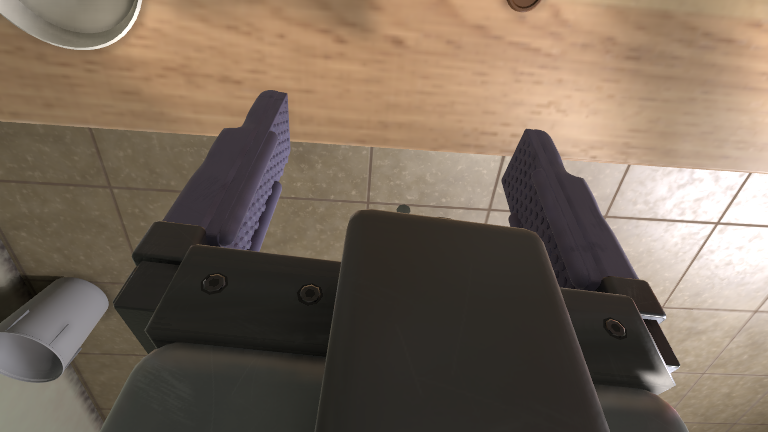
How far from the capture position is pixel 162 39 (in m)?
0.23

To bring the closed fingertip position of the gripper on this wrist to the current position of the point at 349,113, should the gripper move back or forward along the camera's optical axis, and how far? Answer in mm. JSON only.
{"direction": "forward", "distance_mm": 98}

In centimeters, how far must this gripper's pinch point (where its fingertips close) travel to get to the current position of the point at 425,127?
11.1

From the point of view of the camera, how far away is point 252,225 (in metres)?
0.12

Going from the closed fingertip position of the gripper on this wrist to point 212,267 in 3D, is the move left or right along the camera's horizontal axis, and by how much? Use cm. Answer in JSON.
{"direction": "left", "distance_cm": 4.1}

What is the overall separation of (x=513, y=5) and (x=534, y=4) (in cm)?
1.3

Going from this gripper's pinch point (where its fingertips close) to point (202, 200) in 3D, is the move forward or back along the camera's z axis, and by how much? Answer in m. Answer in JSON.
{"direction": "back", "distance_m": 0.060}

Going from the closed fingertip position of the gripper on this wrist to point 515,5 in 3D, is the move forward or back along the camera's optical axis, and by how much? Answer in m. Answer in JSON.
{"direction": "forward", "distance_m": 0.064}

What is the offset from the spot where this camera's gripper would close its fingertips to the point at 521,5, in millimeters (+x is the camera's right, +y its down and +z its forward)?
(74, -94, 64)

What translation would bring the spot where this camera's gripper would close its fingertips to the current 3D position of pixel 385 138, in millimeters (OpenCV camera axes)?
(-7, -23, 108)

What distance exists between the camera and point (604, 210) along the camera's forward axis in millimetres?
1219

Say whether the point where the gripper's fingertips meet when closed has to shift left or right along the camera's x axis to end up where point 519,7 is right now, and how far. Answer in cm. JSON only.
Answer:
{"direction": "right", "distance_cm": 7.3}

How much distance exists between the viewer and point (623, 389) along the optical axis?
0.07 m

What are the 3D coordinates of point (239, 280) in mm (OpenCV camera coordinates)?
(-27, 12, 69)

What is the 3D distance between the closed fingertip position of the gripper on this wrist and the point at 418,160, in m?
0.97

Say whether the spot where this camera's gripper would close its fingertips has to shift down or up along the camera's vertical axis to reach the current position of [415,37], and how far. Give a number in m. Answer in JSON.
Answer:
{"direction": "up", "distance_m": 0.079}

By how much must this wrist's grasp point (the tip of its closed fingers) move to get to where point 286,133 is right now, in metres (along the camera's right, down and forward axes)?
(-0.047, -0.001, -0.009)

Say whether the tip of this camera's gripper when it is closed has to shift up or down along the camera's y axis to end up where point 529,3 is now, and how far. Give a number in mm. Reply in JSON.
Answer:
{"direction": "up", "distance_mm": 95}
